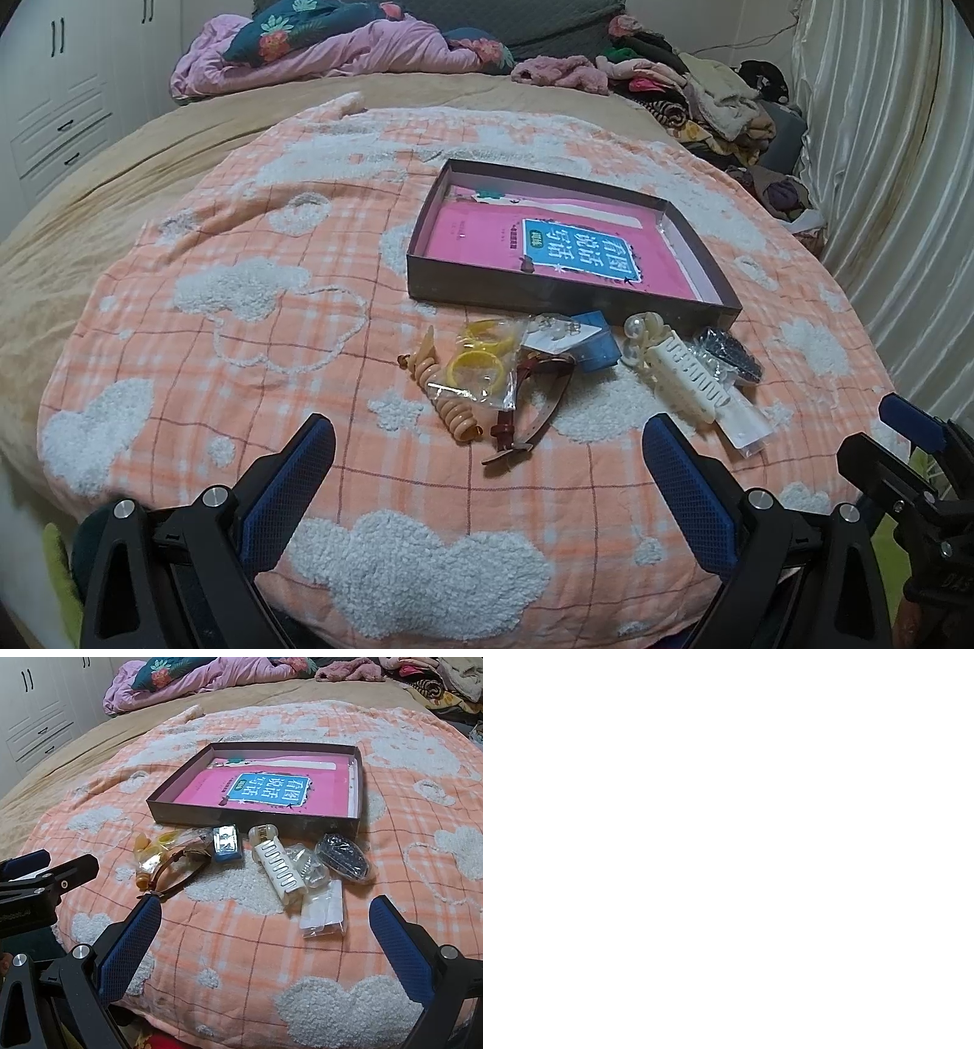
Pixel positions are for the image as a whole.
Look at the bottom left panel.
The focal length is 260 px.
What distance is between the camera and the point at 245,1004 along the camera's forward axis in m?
0.207

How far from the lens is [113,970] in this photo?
73mm

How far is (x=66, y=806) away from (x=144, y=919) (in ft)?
1.902

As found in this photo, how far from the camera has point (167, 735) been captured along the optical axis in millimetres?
732

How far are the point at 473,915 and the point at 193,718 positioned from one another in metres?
0.973

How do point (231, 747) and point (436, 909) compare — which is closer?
point (436, 909)

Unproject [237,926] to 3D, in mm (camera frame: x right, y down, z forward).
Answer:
(-4, 73, 249)

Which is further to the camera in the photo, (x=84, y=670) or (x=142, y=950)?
(x=84, y=670)

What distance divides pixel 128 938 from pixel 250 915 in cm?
17.9

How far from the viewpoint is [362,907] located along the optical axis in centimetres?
23.1

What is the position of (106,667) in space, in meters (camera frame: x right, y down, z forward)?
(-1.632, -2.027, 2.035)

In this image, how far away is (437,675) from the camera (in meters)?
0.938

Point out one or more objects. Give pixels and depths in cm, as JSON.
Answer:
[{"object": "brown strap", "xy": [179, 871], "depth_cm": 31.7}, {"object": "cream hair clip", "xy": [278, 869], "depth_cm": 25.3}, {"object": "small blue box", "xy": [229, 842], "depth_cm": 30.3}, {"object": "dark beaded clip", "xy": [346, 856], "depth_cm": 25.2}, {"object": "shallow dark box", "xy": [235, 813], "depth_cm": 31.6}]

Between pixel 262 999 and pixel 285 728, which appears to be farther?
pixel 285 728

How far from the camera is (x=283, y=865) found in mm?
253

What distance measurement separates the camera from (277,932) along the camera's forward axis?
23.7 cm

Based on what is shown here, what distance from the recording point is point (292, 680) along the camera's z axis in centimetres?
129.8

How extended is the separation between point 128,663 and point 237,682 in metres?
0.931
